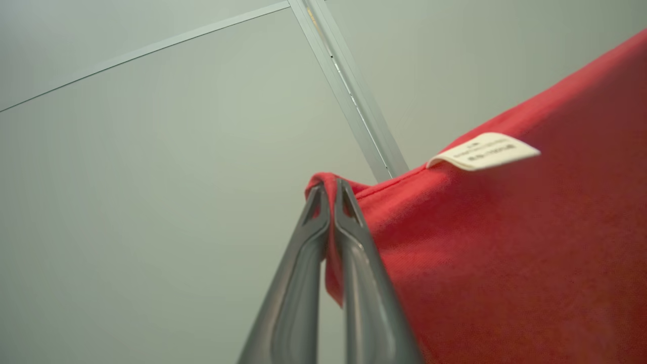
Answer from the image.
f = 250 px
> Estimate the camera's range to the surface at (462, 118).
Seen from the camera, the surface at (462, 118) lies at a depth of 0.566 metres.
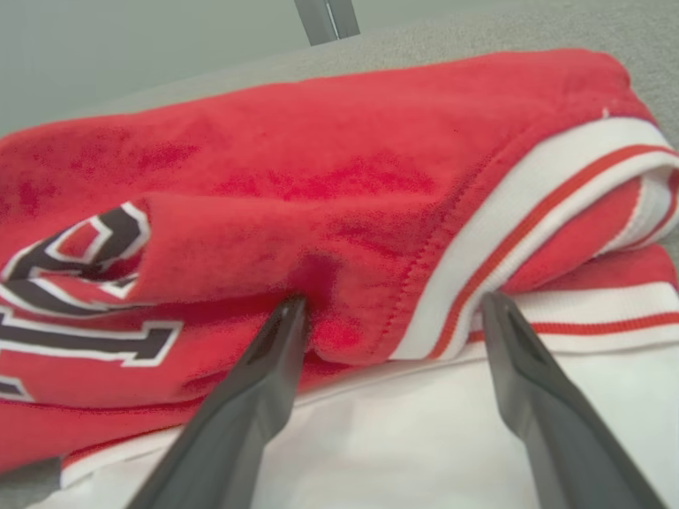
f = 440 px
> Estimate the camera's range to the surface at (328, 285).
Seen from the camera, the surface at (328, 285) lies at a depth of 0.101 metres.
